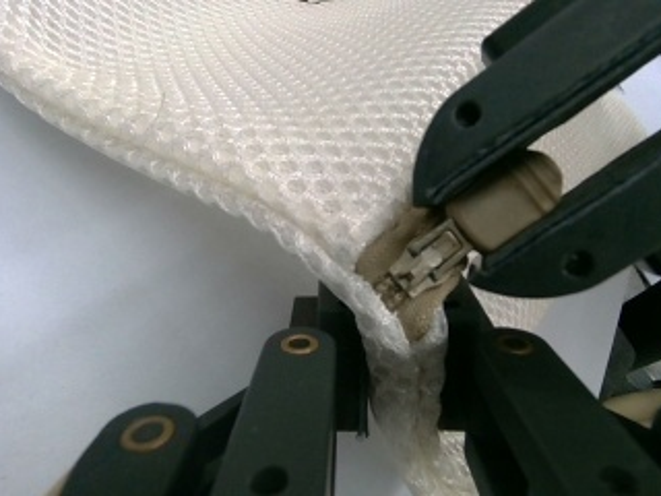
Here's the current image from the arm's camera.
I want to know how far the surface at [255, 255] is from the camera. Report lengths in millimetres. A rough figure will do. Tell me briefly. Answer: That's 116 millimeters.
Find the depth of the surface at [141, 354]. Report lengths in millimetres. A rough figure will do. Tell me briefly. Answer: Its depth is about 93 millimeters.
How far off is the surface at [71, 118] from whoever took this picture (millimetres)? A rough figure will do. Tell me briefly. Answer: The camera is 82 millimeters from the surface at [71, 118].
